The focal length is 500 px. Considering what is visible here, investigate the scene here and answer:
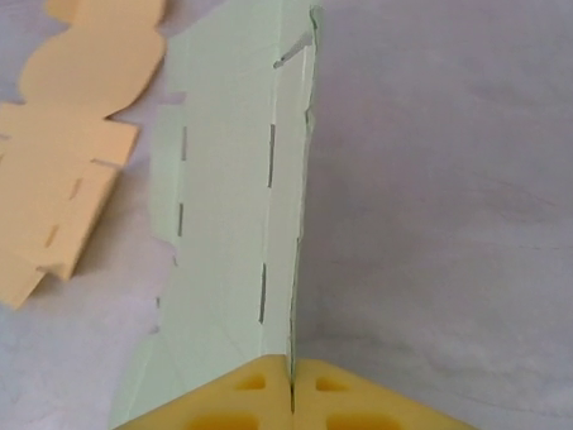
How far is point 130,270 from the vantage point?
367 mm

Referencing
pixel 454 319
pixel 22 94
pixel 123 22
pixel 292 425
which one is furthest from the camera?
pixel 22 94

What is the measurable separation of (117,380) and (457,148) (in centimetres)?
26.5

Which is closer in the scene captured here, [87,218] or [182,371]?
[182,371]

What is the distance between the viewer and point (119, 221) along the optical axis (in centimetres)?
39.1

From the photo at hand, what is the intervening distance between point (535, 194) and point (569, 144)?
3.1 cm

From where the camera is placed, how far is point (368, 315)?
0.270 m

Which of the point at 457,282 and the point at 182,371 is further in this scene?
the point at 182,371

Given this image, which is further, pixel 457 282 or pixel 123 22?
pixel 123 22

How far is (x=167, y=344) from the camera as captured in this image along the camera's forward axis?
32.4 centimetres

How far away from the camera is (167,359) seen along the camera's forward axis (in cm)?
31.9

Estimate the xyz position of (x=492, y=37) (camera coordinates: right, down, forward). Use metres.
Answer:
(0.123, -0.106, 0.291)

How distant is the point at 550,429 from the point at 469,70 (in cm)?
19.4

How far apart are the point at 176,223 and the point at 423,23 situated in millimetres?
215

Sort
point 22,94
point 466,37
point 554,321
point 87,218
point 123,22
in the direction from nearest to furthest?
1. point 554,321
2. point 466,37
3. point 87,218
4. point 123,22
5. point 22,94

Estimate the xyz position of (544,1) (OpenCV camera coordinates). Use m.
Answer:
(0.150, -0.124, 0.283)

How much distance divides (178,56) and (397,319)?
0.281 m

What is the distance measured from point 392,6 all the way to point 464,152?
0.126m

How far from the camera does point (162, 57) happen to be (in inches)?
17.21

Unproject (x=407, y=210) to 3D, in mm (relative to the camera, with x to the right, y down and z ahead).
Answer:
(68, -3, 280)

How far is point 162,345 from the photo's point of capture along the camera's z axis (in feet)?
1.071

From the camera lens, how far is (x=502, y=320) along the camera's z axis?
9.38 inches

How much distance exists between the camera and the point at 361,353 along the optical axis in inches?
10.44
